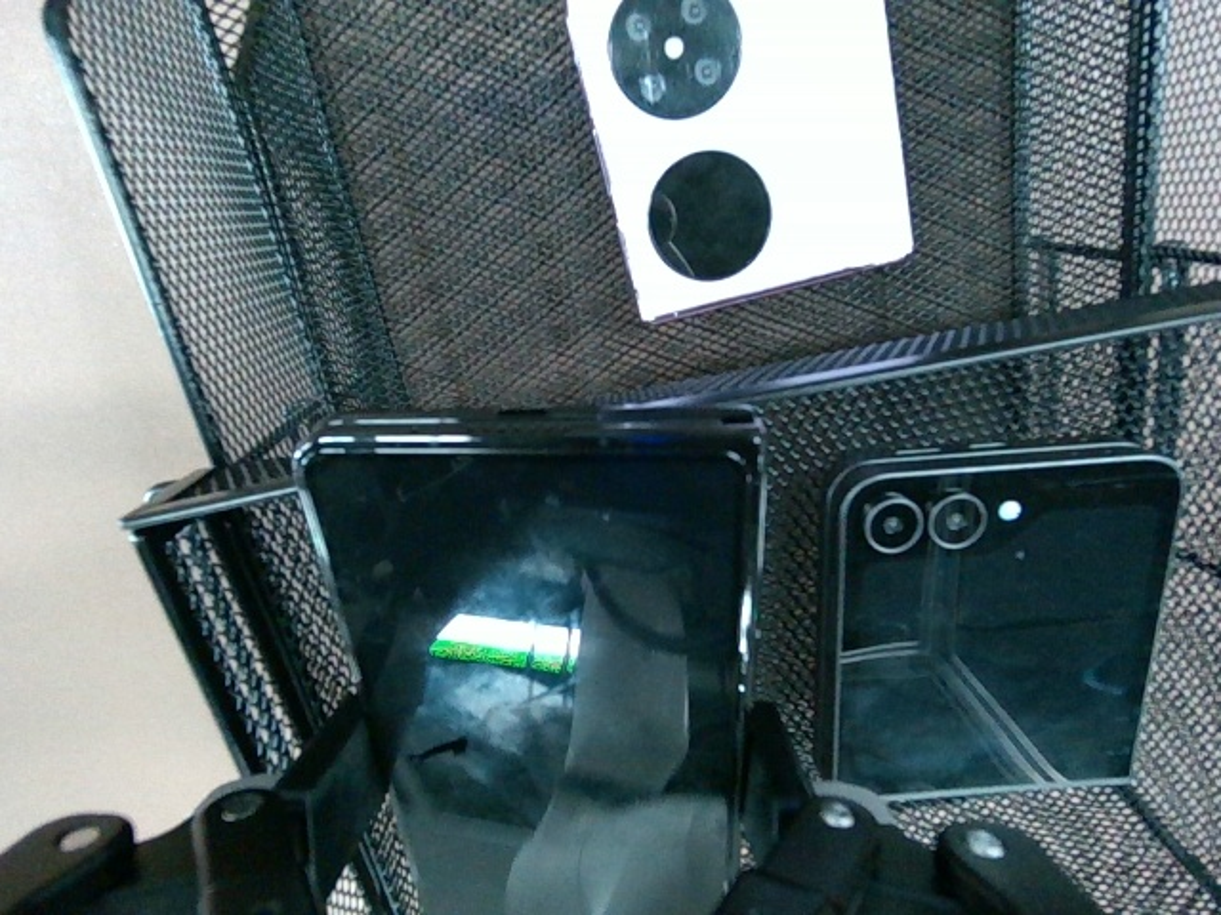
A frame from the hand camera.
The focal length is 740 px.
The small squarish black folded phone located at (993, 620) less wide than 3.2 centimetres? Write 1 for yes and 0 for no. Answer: 0
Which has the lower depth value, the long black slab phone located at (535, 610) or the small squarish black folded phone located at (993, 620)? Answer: the long black slab phone
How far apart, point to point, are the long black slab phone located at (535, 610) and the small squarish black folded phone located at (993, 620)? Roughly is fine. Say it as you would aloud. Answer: eleven centimetres
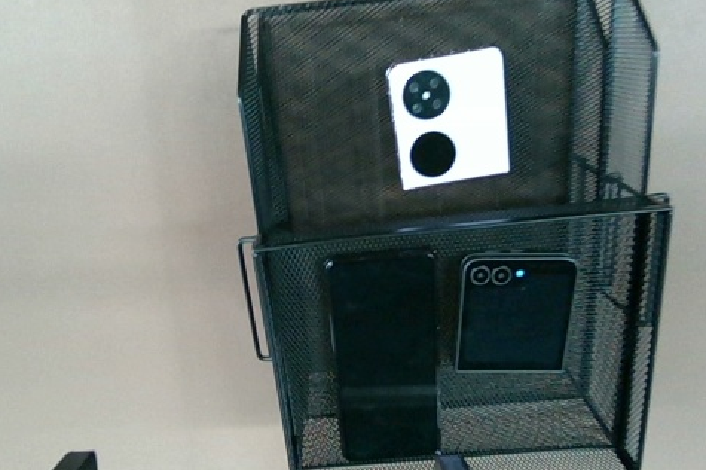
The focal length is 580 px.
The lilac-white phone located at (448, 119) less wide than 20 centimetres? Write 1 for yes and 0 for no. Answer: 1
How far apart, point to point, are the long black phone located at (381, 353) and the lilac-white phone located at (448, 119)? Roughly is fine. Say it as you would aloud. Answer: sixteen centimetres
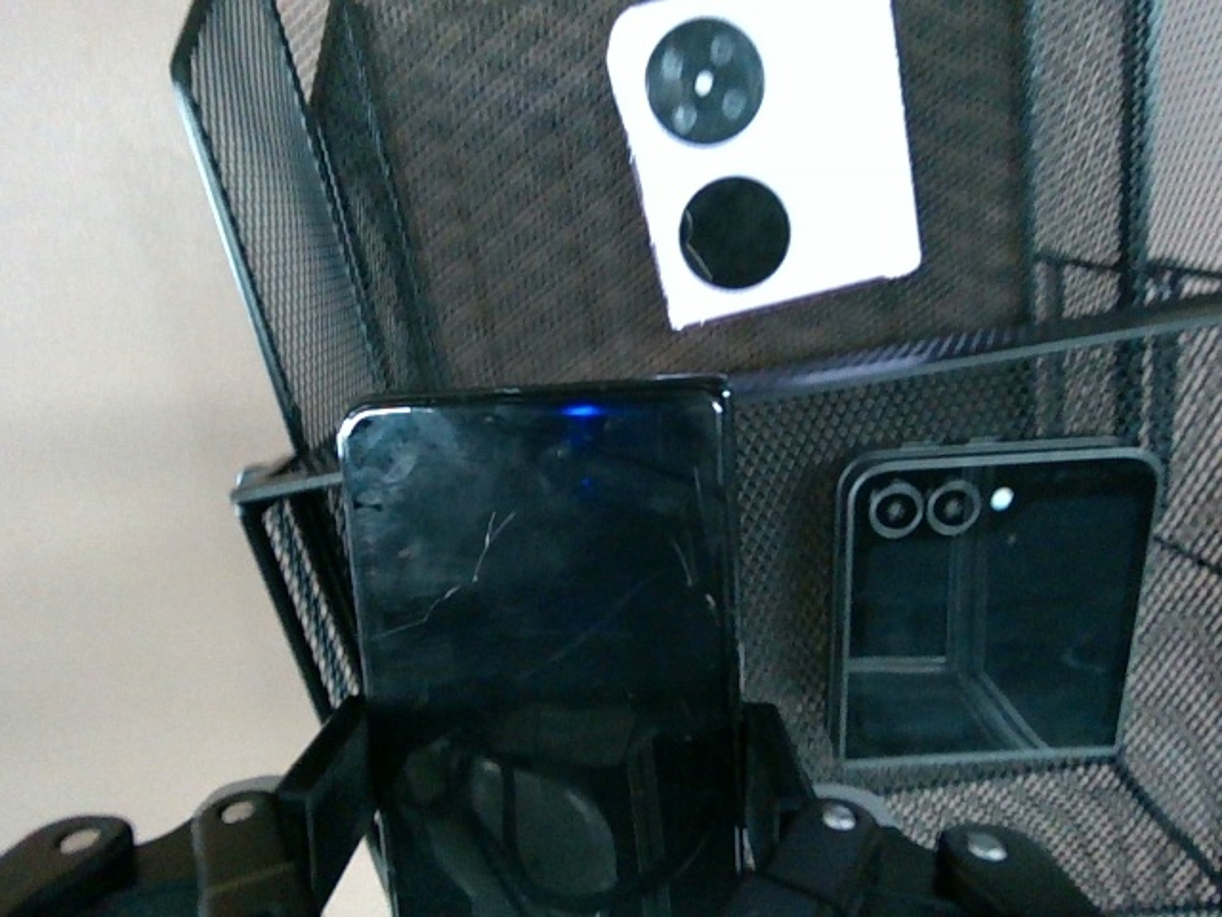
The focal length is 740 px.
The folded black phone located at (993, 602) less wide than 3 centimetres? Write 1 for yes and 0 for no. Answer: 0
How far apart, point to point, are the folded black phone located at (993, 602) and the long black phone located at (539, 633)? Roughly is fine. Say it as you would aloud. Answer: twelve centimetres
